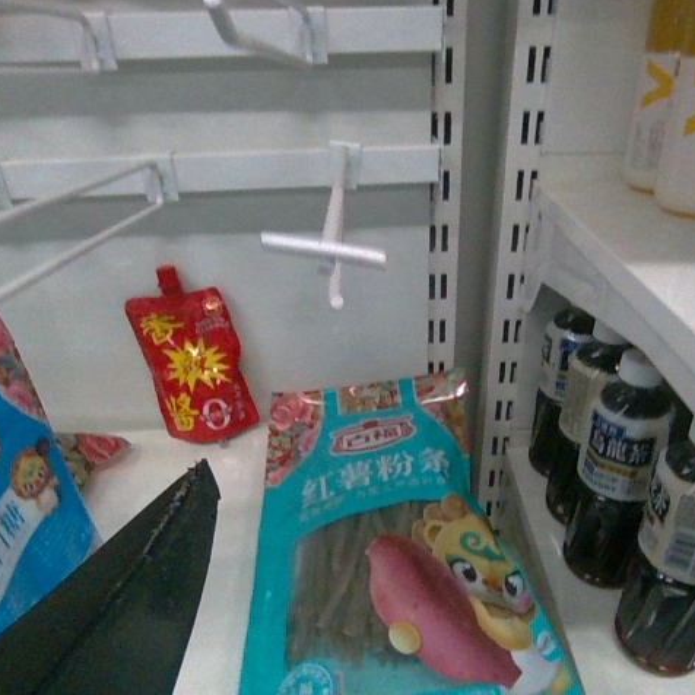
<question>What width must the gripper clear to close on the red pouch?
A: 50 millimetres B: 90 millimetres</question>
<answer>B</answer>
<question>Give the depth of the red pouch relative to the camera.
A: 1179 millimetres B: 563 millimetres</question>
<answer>B</answer>
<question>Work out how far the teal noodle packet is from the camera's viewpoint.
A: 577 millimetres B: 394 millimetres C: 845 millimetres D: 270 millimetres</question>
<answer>B</answer>
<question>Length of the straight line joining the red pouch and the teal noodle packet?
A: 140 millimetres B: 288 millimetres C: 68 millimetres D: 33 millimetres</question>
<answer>B</answer>
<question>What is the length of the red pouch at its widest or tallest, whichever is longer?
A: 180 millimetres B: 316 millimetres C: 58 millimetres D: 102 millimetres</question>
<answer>A</answer>
